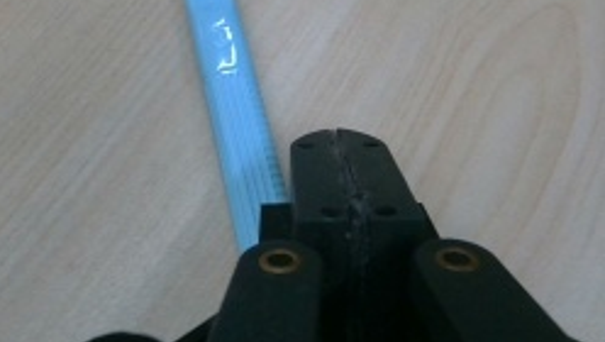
[request] I need to know which of the surface at (476, 262) and the blue handle @ (228, 74) is farther from the camera.
(A) the blue handle @ (228, 74) (B) the surface at (476, 262)
[reply] A
[request] Where along the depth axis is the surface at (281, 140), counting from the camera?
(A) 214 millimetres (B) 38 millimetres (C) 67 millimetres (D) 120 millimetres
[reply] D
[request] At what distance from the camera does the surface at (494, 160) appear?
(A) 27 millimetres (B) 122 millimetres (C) 57 millimetres
[reply] B
[request] I want to know how far the surface at (440, 106) is from the blue handle @ (228, 74).
(A) 51 millimetres (B) 87 millimetres (C) 17 millimetres (D) 30 millimetres
[reply] A
[request] Where along the depth axis is the surface at (186, 54), counting from the camera?
(A) 77 millimetres (B) 127 millimetres
[reply] B
[request] What distance separates the surface at (40, 167) from the camera?
(A) 116 millimetres (B) 72 millimetres
[reply] A
[request] Can you tell how far the surface at (440, 106) is from the camera?
(A) 126 millimetres (B) 46 millimetres (C) 76 millimetres
[reply] A
[request] Guess how far the surface at (142, 72) is from the lens.
(A) 125 millimetres (B) 412 millimetres (C) 227 millimetres (D) 749 millimetres
[reply] A
